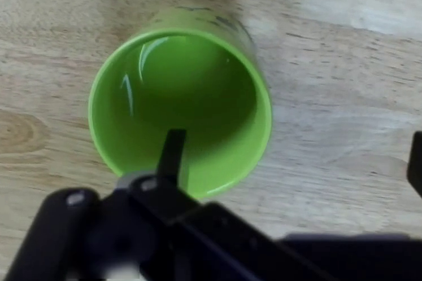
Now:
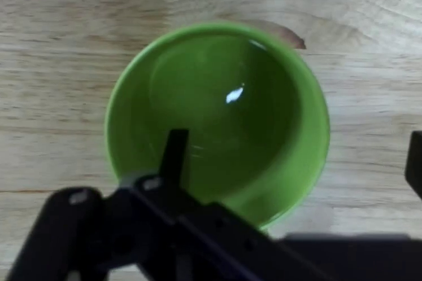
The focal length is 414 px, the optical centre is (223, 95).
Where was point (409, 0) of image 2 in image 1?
out of view
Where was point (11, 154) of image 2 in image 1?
hidden
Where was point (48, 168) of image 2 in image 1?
hidden
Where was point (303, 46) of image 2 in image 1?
hidden
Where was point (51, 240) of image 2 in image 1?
on the gripper
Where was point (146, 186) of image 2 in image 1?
on the gripper
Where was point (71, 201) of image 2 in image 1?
on the gripper
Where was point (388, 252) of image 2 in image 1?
on the gripper
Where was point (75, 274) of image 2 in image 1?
on the gripper
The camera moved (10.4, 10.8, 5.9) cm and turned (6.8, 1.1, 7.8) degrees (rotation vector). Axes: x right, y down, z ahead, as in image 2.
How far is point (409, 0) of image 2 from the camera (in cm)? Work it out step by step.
Match in image 1: out of view, so can't triangulate
Estimated depth ≈ 24.2 cm
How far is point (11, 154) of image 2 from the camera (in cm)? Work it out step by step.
Match in image 1: hidden, so can't triangulate
Estimated depth ≈ 25.1 cm
